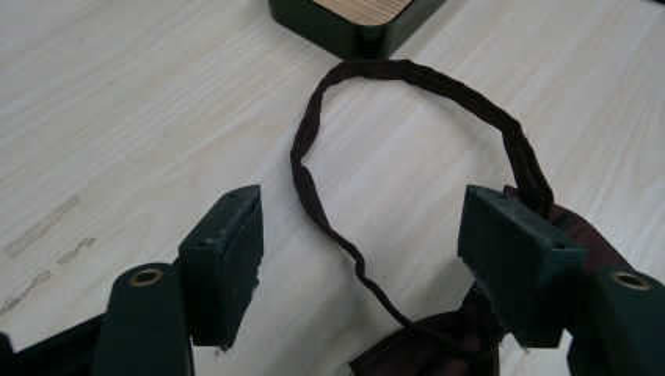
(1) Farther one, the bow @ 446,345 or the strap @ 328,227?
Solution: The strap, by depth.
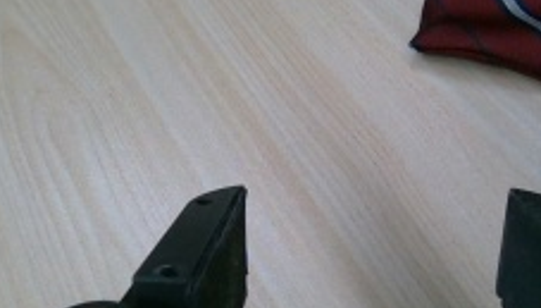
(2) Farther one, point 487,261 or point 82,182?
Solution: Point 82,182, by depth.
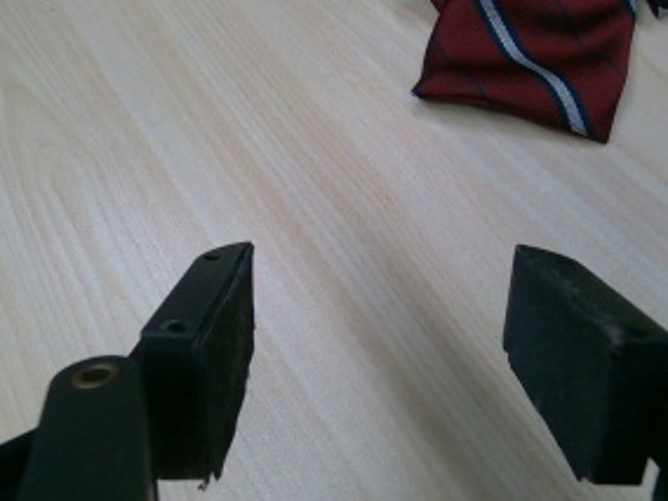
(3) Farther one, point 234,24 or point 321,459?
Solution: Point 234,24, by depth.
